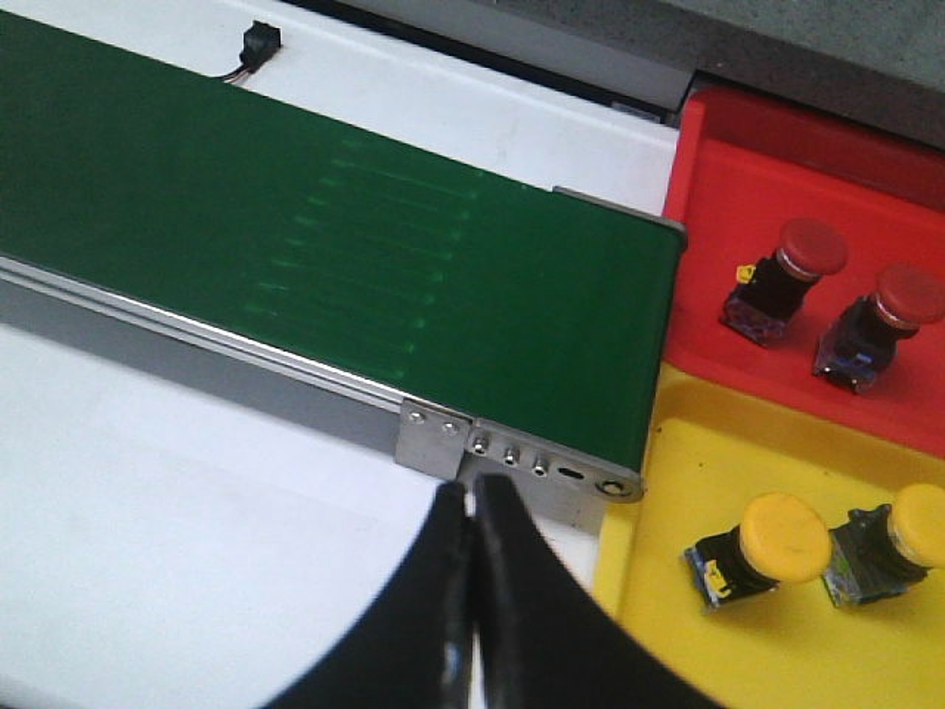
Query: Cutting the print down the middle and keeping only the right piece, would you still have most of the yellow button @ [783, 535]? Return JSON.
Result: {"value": "yes"}
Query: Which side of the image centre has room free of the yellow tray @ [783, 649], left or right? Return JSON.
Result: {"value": "left"}
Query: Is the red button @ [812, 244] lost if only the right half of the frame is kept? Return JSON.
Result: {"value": "no"}
